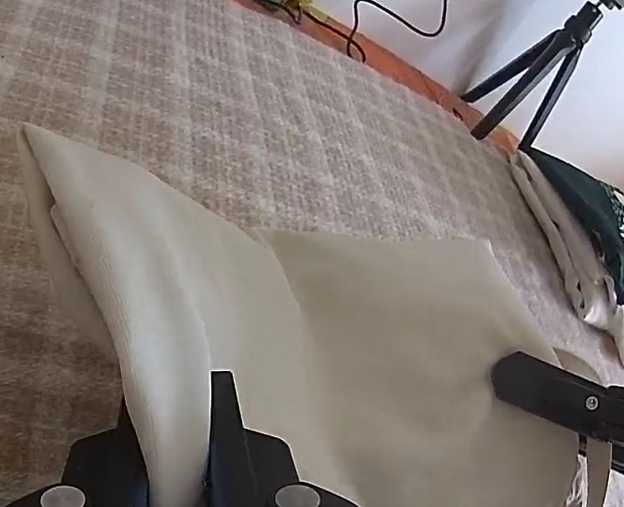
- please estimate depth for the surface at x=613, y=258
- about 18.5 in
- Can you tell me which is farther away, the surface at x=532, y=186 or the surface at x=312, y=134?
- the surface at x=532, y=186
- Hey, which is nearer the camera, the surface at x=293, y=270 or the surface at x=617, y=145?
- the surface at x=293, y=270
- which one is more distant the surface at x=205, y=226 or the surface at x=98, y=34
- the surface at x=98, y=34
- How far off is the surface at x=205, y=226 from the surface at x=613, y=258?
- about 16.9 in
